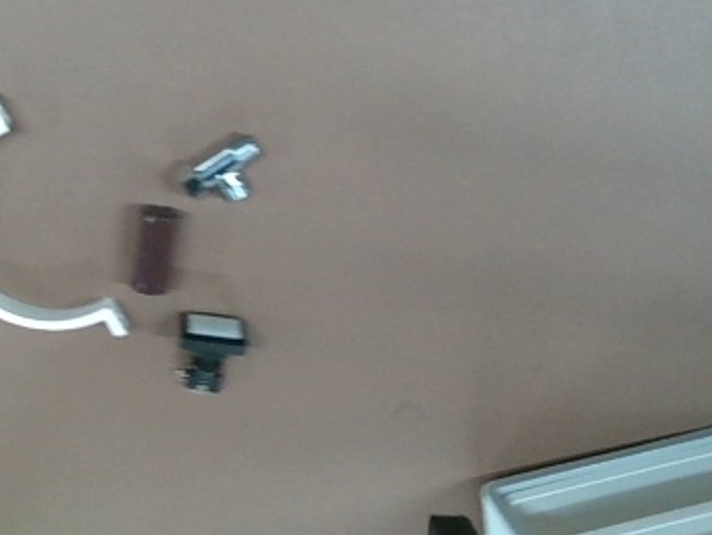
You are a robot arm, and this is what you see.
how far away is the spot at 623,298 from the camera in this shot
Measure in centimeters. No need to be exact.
70 centimeters
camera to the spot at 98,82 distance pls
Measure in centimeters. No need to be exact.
54 centimeters
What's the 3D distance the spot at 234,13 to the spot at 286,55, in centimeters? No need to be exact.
5 centimeters
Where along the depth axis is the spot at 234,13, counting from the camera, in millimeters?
544 millimeters
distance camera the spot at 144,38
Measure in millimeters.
536 millimeters
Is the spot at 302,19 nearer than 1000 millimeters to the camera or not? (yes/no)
yes
